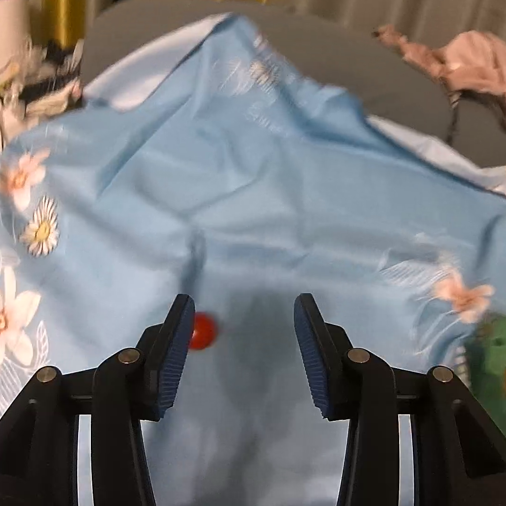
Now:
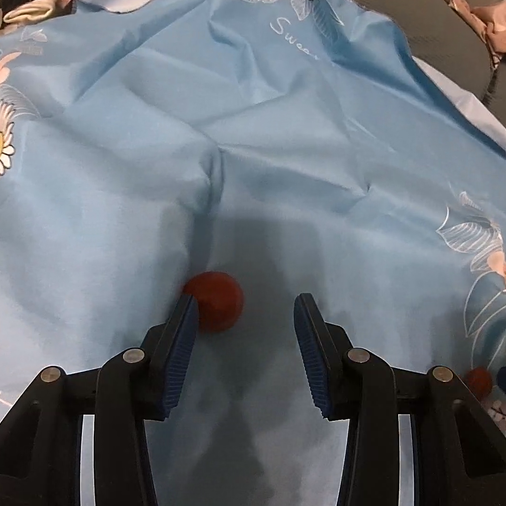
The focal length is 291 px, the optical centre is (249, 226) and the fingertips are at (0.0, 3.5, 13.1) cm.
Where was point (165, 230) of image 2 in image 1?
[164, 289]
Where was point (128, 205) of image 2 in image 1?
[141, 274]
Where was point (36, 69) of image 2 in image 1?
[65, 170]
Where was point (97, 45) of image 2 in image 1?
[109, 148]
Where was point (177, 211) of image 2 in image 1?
[171, 277]
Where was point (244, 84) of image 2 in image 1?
[222, 173]
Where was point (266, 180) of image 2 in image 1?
[233, 251]
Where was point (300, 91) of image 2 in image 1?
[264, 174]
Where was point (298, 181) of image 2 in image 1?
[257, 250]
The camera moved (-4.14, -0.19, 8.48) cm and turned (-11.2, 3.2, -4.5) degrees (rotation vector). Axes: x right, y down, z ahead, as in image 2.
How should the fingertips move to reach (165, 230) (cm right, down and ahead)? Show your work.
Same point in image 1: (164, 289)
Lens distortion: too large to triangulate
Depth ≈ 13.2 cm
Right of the camera = (x − centre x) × depth ÷ focal length = (165 − 249) × 13.2 ÷ 291 = -3.8 cm
Down from the camera = (y − centre y) × depth ÷ focal length = (230 − 226) × 13.2 ÷ 291 = 0.2 cm
From the fingertips = (right, down, depth) − fingertips = (-3.8, 0.2, 13.2) − (0.0, 3.5, 13.1) = (-3.8, -3.3, 0.1) cm
Between the fingers? no
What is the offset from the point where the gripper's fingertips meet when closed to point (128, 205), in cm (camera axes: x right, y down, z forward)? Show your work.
Same point in image 1: (141, 274)
Lens distortion: small
Without the rotation = (141, 274) rotated by (11.2, -3.2, 4.5) degrees = (122, 208)
Shift in x = 122 − 128 = -6 px, too small to triangulate
Depth ≈ 13.5 cm
Right of the camera ≈ -6.0 cm
Down from the camera ≈ -1.0 cm
From the fingertips = (right, down, depth) − fingertips = (-6.0, -1.0, 13.5) − (0.0, 3.5, 13.1) = (-6.0, -4.5, 0.4) cm
Between the fingers? no
